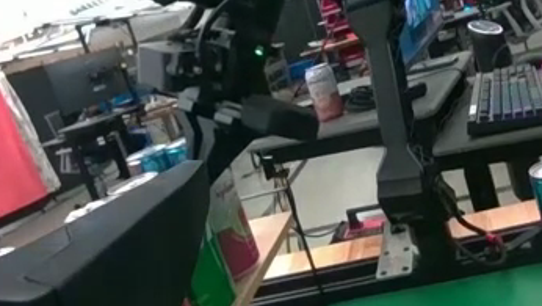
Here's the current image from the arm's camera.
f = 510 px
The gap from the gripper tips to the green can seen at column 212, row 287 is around 15 in.
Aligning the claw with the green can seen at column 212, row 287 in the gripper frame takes 5 in left and 10 in down.
